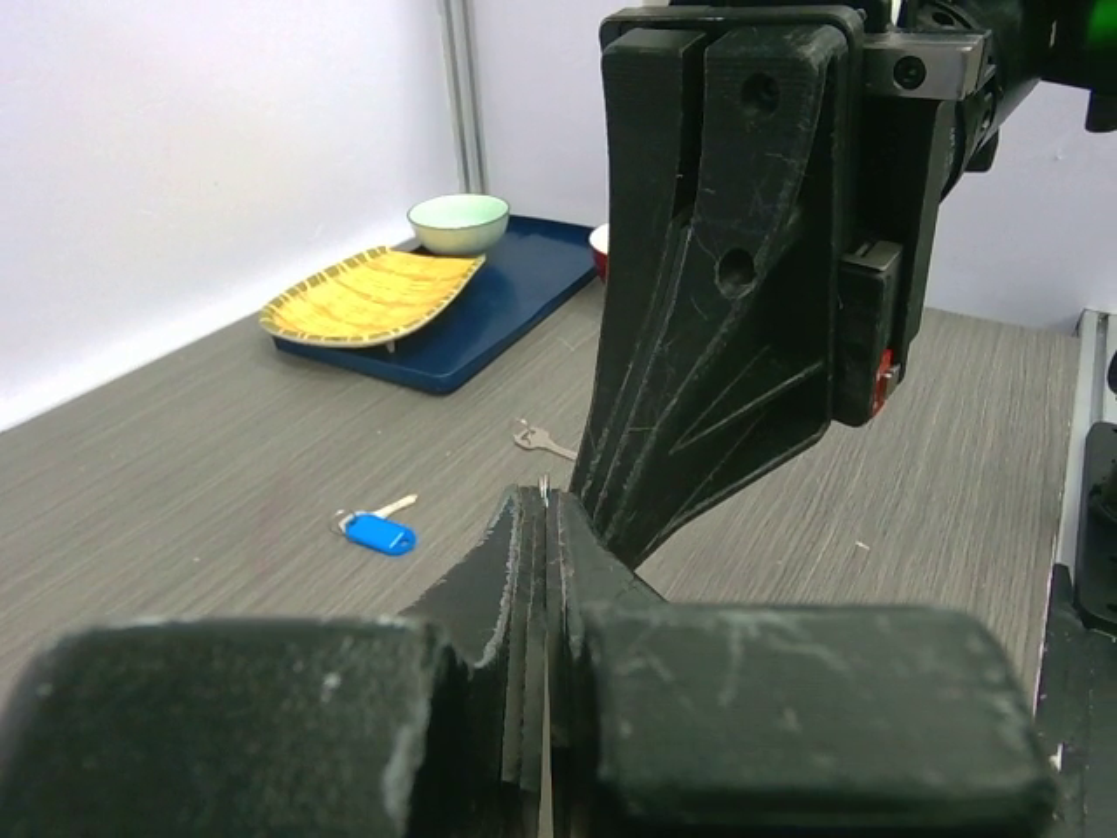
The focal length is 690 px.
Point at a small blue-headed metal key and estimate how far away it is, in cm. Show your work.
Location: (374, 531)
Endpoints: (332, 526), (404, 526)
Size in the image = 404 - 332 = 72 px
Physical size ≈ 4.8 cm
Distance from the camera = focal length × physical size / size in the image = 690 × 4.8 / 72 = 46.0 cm
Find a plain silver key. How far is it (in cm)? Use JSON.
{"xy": [533, 437], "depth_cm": 50.7}
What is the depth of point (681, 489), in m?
0.165
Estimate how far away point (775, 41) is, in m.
0.123
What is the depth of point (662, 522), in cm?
16.5
